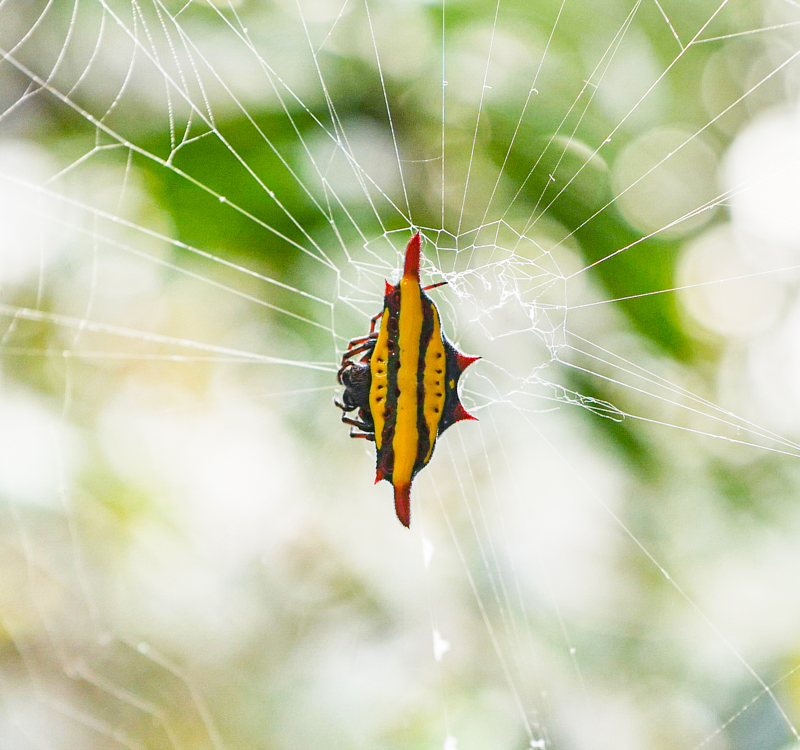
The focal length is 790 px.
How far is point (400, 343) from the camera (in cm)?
3.8
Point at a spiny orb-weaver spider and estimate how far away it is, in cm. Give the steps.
Position in the image: (403, 383)
Opposite edges: (401, 522), (417, 232)
Size in pixels = √((417 − 401)² + (522 − 232)²) = 290 px
Actual size ≈ 1.4 cm
Distance from the camera = focal length × actual size / size in pixels = 790 × 1.4 / 290 = 3.8 cm
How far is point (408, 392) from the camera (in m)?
0.04
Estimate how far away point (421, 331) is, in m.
0.04
